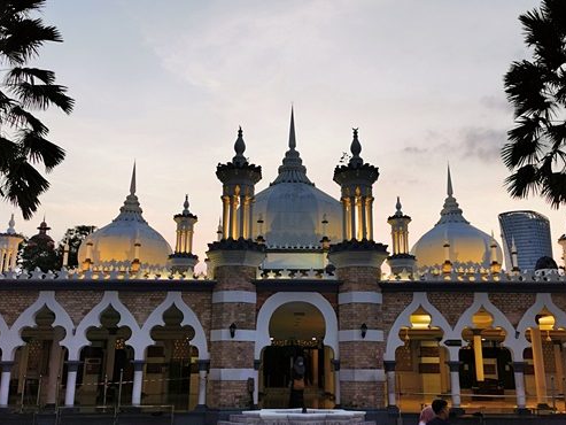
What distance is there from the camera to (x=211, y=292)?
724 inches

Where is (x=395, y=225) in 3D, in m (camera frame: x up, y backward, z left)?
(-0.70, -30.42, -5.92)

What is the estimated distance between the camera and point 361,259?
18302mm

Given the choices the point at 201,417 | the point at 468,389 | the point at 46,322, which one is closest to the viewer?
the point at 201,417

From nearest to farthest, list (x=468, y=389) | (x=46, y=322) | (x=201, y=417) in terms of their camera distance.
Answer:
(x=201, y=417) → (x=46, y=322) → (x=468, y=389)

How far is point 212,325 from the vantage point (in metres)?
18.0

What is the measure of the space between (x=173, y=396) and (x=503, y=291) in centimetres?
1491

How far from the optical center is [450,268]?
25.8 meters

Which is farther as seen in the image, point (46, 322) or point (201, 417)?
point (46, 322)

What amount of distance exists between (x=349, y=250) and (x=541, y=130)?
6612mm

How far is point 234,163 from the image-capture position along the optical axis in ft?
63.6

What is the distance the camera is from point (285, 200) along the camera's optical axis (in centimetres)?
2931

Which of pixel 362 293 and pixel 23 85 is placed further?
pixel 362 293

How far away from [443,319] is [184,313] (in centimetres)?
823

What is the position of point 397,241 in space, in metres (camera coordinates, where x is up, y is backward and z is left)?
(-1.54, -30.36, -6.03)

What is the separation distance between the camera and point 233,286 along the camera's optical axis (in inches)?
709

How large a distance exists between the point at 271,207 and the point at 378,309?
469 inches

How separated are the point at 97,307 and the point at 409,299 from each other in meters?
9.89

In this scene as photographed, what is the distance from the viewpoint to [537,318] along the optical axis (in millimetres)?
20807

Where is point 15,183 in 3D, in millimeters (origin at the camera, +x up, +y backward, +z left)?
(661, -13153, 6043)

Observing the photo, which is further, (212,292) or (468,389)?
(468,389)

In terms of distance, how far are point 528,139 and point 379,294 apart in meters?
6.49

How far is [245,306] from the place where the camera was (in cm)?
1798
